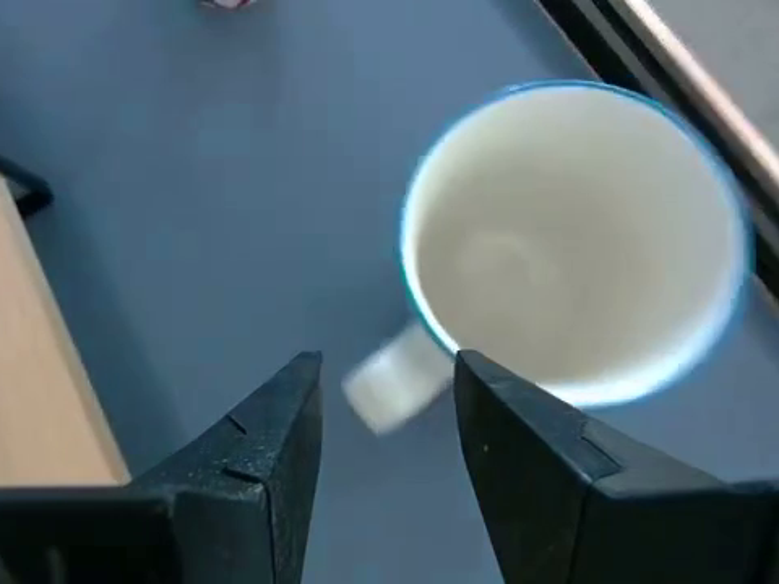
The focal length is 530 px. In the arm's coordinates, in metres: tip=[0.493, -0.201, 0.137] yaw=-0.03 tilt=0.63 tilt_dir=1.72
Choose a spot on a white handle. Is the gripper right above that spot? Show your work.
White handle: pixel (398, 378)
Spot straight below the gripper: (413, 401)
Gap right in the picture ≈ -0.004 m
Gap up in the picture ≈ 0.007 m
Picture right, in the arm's axes = (cos(yaw), sin(yaw)) = (cos(-0.03), sin(-0.03)) = (1.000, -0.030)
Picture up, in the arm's axes = (-sin(yaw), cos(yaw)) = (0.030, 1.000)
Move = gap right × picture right + gap up × picture up = -0.004 × (1.000, -0.030) + 0.007 × (0.030, 1.000) = (-0.004, 0.007) m
Goal = tip + move = (0.493, -0.201) + (-0.004, 0.007) = (0.489, -0.194) m
Length of the move = √((-0.004)² + 0.007²) = 0.008 m
Lined up (within 0.02 m)? 0.008 < 0.02, so yes
